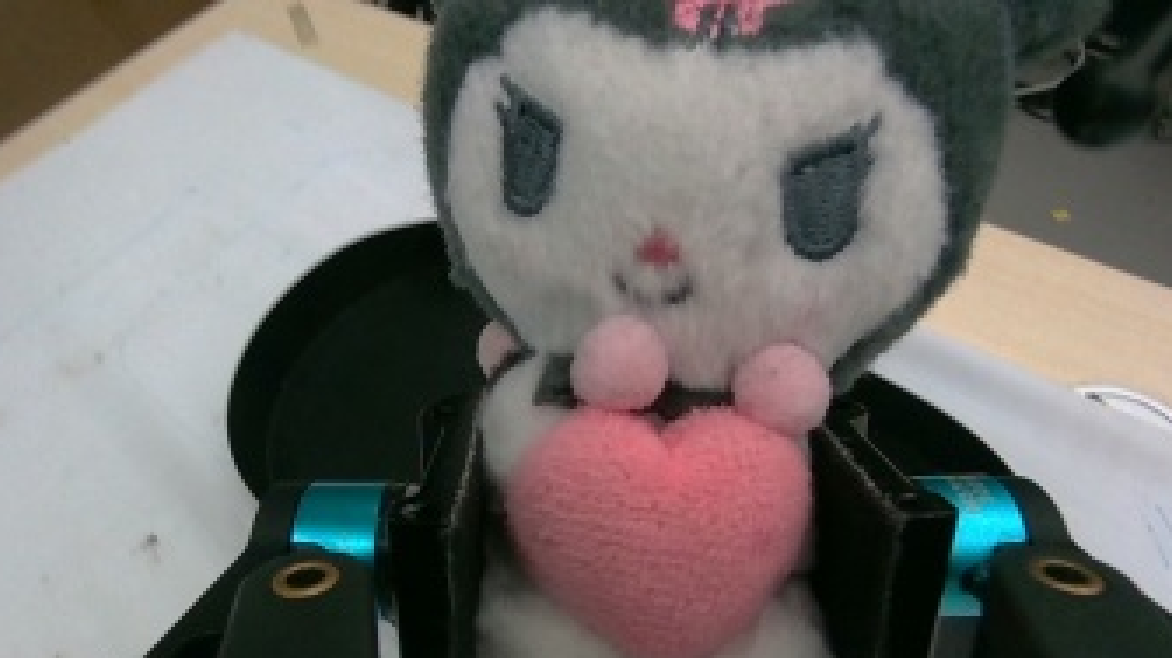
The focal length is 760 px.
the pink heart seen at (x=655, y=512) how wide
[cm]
2.8
